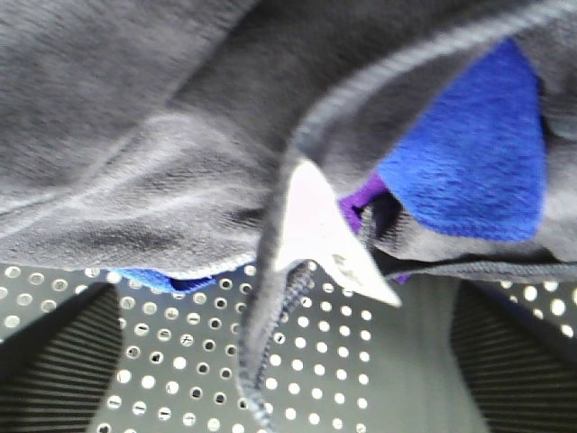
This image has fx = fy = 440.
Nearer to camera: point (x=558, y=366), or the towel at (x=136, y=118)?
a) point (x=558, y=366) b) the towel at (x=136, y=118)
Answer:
a
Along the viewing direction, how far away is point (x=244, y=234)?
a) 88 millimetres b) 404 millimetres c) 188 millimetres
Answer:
c
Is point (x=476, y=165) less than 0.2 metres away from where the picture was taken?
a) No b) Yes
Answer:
b
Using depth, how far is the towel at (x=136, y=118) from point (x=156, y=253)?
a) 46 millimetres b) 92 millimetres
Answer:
b
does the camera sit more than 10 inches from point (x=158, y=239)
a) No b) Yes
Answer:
a
